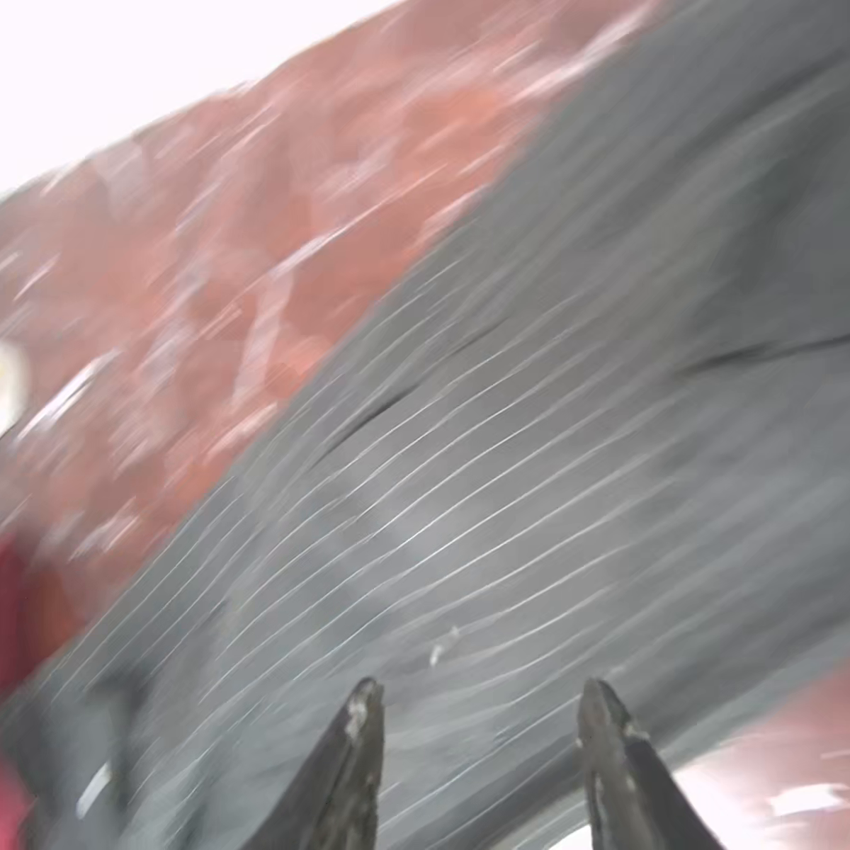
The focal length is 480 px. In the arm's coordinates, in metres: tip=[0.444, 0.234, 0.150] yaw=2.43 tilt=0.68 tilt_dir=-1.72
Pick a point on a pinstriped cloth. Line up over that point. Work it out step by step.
Pinstriped cloth: pixel (783, 343)
Going straight down, the gripper lands at: (587, 575)
Gap right in the image ~ 0.082 m
Gap up in the image ~ 0.092 m
Image right, in the arm's axes = (cos(yaw), sin(yaw)) = (cos(2.43), sin(2.43)) = (-0.757, 0.653)
Image up, in the arm's axes = (-sin(yaw), cos(yaw)) = (-0.653, -0.757)
Move = gap right * image right + gap up * image up = 0.082 * (-0.757, 0.653) + 0.092 * (-0.653, -0.757) = (-0.122, -0.016) m
Goal = tip + move = (0.444, 0.234) + (-0.122, -0.016) = (0.322, 0.218) m
Length of the move = sqrt((-0.122)**2 + (-0.016)**2) = 0.123 m
Lined up before the move (within 0.02 m)? 0.123 >= 0.02, so no
